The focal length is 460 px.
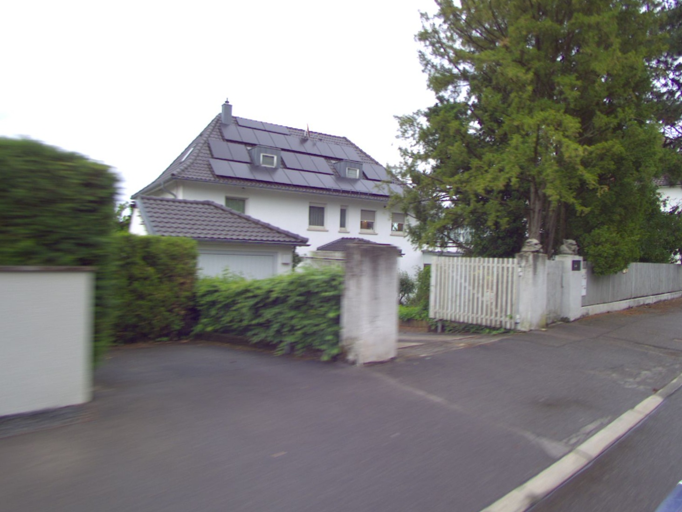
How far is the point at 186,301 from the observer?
9.88 m

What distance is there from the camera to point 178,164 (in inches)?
982

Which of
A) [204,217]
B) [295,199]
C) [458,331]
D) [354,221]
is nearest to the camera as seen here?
[458,331]

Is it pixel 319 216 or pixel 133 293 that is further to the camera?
pixel 319 216

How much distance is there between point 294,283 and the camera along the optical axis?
672 cm

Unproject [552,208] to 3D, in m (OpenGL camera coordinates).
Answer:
(5.12, 1.11, -11.45)

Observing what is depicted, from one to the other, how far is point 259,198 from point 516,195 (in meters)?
13.6

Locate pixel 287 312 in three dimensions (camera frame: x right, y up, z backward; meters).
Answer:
(-0.80, -0.80, -6.85)

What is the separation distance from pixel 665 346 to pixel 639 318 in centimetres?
287

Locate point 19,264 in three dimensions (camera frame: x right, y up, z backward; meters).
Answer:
(-2.63, -0.07, -3.68)

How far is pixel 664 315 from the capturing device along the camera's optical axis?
11364 millimetres

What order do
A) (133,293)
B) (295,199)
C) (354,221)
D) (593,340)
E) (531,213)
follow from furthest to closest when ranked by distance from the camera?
(354,221)
(295,199)
(531,213)
(133,293)
(593,340)

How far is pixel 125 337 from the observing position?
923cm

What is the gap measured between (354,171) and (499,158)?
18225mm

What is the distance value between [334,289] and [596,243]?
7610 millimetres

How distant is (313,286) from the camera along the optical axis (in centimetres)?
624

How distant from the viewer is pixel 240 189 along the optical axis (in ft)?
74.2

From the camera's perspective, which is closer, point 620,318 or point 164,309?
point 164,309

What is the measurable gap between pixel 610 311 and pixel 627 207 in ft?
8.15

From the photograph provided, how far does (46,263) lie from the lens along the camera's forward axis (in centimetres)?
400

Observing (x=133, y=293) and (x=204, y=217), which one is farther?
(x=204, y=217)

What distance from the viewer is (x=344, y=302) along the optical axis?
5.77 metres

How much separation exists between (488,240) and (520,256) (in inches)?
173
